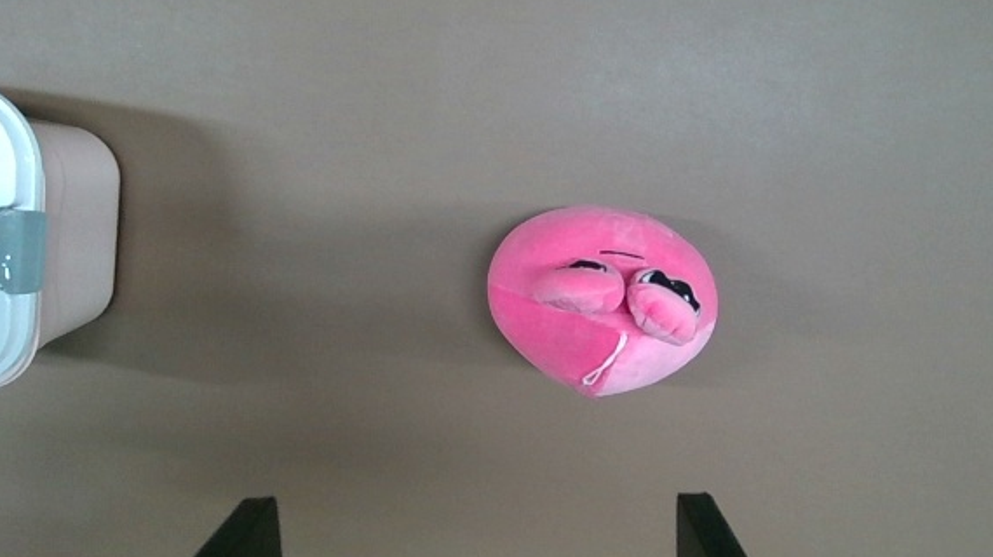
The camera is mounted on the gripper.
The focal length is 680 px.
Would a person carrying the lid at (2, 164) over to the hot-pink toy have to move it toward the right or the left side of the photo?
Right
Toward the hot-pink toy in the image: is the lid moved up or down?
Down
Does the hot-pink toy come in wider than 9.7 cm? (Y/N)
Y
